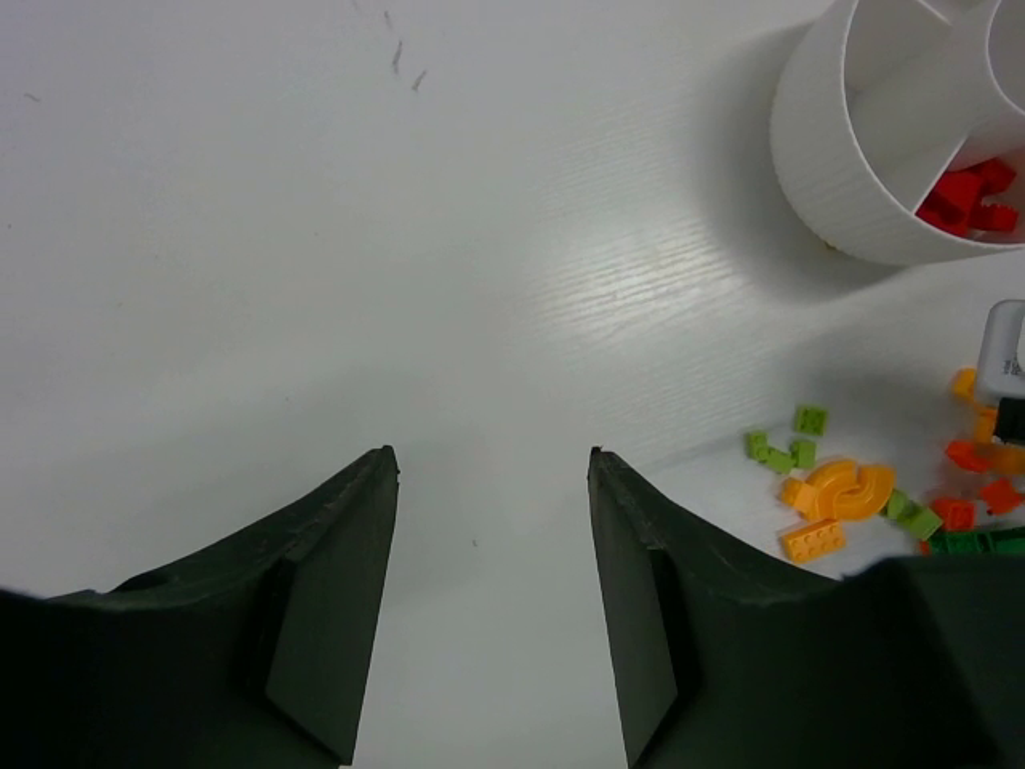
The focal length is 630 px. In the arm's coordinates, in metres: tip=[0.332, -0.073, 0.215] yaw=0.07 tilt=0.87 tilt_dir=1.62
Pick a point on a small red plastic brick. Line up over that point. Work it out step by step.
Small red plastic brick: at (998, 495)
Where the gripper would land: (496, 419)
Offset right in the picture ~ 0.296 m
Offset up in the picture ~ -0.048 m
Picture right, in the arm's axes = (cos(yaw), sin(yaw)) = (cos(0.07), sin(0.07)) = (0.998, 0.070)
Picture up, in the arm's axes = (-sin(yaw), cos(yaw)) = (-0.070, 0.998)
Move = offset right * picture right + offset up * picture up = 0.296 * (0.998, 0.070) + (-0.048) * (-0.070, 0.998) = (0.299, -0.027) m
Goal = tip + move = (0.332, -0.073) + (0.299, -0.027) = (0.631, -0.100) m
Distance to move = sqrt(0.299**2 + (-0.027)**2) = 0.300 m
Lined up to begin with (within 0.02 m)? 0.300 >= 0.02, so no
